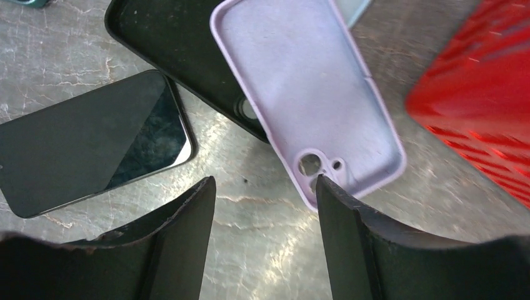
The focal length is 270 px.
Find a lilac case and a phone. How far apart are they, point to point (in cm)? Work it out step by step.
Lilac case: at (287, 46), depth ≈ 18.2 cm
Phone: at (102, 140), depth ≈ 19.7 cm
Offset across the image ≈ 14.9 cm
Depth offset = 19.7 − 18.2 = 1.5 cm
Straight-line distance = √(offset across the image² + depth offset²) = √(14.9² + 1.5²) = 15.0 cm
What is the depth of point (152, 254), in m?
0.07
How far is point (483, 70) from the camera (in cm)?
10.8
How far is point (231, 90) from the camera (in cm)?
19.3
